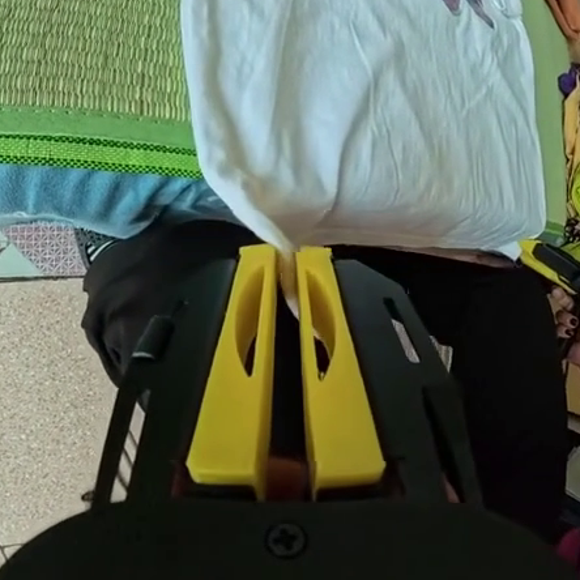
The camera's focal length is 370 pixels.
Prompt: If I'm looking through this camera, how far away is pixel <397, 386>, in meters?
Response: 0.08 meters.

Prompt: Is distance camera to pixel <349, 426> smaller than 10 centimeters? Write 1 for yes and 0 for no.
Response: 1

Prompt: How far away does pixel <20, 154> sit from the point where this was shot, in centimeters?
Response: The camera is 14 centimeters from pixel <20, 154>.

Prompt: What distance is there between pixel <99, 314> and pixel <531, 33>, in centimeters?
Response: Around 82 centimeters, point to point.

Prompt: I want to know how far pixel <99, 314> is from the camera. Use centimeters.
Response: Approximately 27 centimeters.

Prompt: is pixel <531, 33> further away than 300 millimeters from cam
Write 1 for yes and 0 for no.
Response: 1

